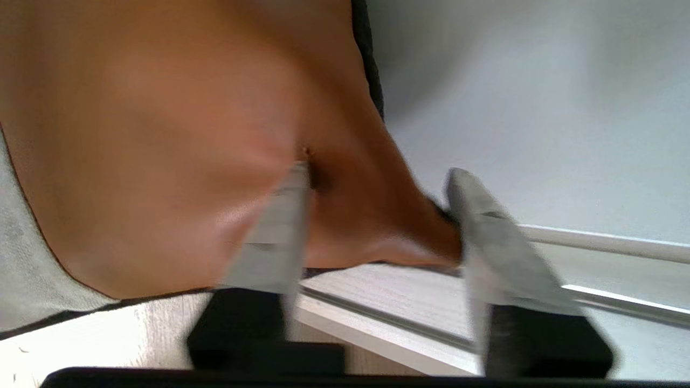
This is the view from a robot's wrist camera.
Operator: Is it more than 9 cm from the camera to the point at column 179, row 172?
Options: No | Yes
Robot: Yes
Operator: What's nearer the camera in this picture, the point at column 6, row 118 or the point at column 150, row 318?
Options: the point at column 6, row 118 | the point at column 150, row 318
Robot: the point at column 6, row 118
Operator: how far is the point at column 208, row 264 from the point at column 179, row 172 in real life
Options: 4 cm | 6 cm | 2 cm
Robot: 4 cm
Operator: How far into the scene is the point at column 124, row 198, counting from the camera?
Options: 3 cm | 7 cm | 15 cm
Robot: 15 cm
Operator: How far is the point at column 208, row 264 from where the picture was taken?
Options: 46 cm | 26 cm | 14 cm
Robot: 14 cm
